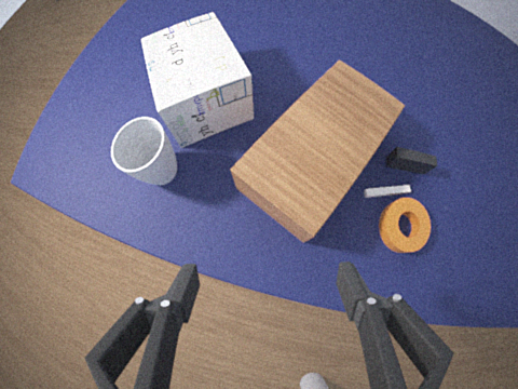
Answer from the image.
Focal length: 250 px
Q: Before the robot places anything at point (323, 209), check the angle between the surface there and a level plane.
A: 0°
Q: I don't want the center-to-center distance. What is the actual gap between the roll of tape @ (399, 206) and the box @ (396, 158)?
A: 0.04 m
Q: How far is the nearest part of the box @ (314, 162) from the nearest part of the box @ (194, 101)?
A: 0.05 m
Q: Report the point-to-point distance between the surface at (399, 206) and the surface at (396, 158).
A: 0.06 m
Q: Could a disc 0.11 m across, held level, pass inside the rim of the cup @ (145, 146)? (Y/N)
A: N
